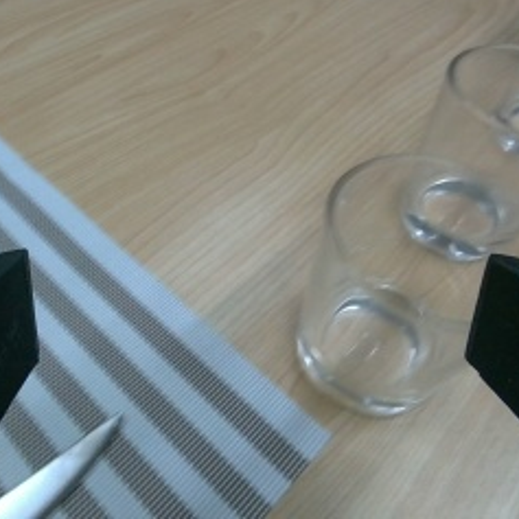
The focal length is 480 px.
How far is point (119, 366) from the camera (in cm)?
21.1
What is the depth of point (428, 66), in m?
0.367
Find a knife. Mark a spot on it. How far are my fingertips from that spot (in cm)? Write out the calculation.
Where the fingertips would meet: at (248, 288), depth ~ 11.4 cm
Knife: at (42, 491), depth ~ 17.6 cm
Ahead = object depth - fingertip depth = 17.6 - 11.4 = 6.2 cm
Right of the fingertips ~ -7.1 cm
Down from the fingertips ~ 8.0 cm
Straight-line distance = sqrt(ahead**2 + right**2 + down**2) = sqrt(6.2**2 + (-7.1)**2 + 8.0**2) = 12.4 cm
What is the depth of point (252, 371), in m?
0.211
